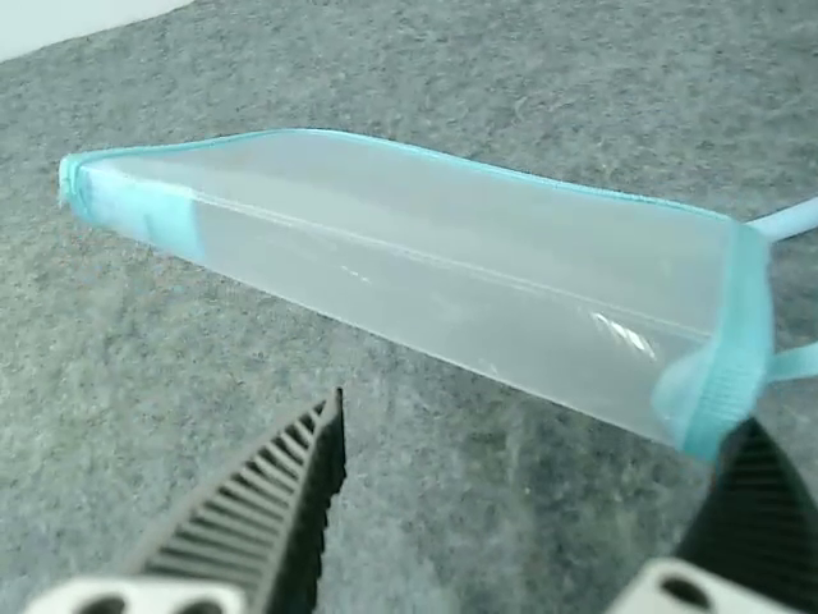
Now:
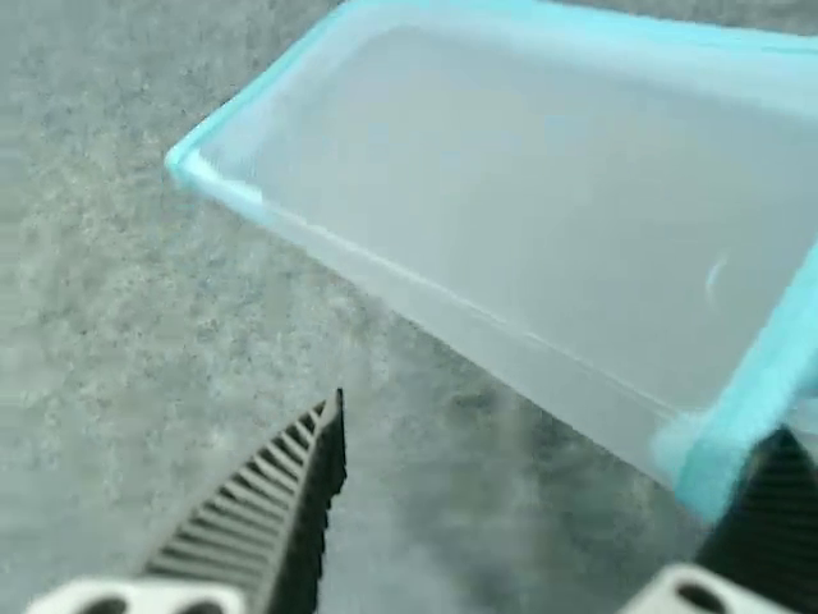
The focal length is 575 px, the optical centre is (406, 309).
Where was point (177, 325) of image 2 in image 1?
[222, 351]
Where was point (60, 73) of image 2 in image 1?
[134, 124]
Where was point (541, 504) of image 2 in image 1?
[535, 532]
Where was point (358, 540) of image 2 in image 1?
[371, 553]
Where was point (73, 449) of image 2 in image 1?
[119, 454]
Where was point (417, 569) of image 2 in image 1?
[421, 582]
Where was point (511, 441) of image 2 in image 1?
[512, 475]
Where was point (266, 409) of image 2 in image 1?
hidden
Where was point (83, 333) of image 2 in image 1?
[137, 352]
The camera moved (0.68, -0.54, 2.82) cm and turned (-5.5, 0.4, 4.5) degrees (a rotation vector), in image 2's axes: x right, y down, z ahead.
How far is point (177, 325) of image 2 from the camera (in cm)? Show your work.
In image 1: (222, 351)
Lens distortion: small
Corrected for the turn = (222, 351) rotated by (5.5, -0.4, -4.5) degrees = (220, 310)
Disparity in x = 220 - 177 = 43 px
Pixels from centre = 220 - 406 = -186 px
Depth = (focal length * move right - pixels from centre * move ahead) / disparity = (575 * 0.68 - (-186) * 2.82) / 43 = (391 - (-524.52)) / 43 = 915.52 / 43 = 21.3 cm
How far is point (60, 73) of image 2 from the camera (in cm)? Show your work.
In image 1: (134, 124)
Lens distortion: small
Corrected for the turn = (134, 124) rotated by (5.5, -0.4, -4.5) degrees = (103, 84)
Disparity in x = 103 - 60 = 43 px
Pixels from centre = 103 - 406 = -303 px
Depth = (focal length * move right - pixels from centre * move ahead) / disparity = (575 * 0.68 - (-303) * 2.82) / 43 = (391 - (-854.46)) / 43 = 1245.46 / 43 = 29.0 cm
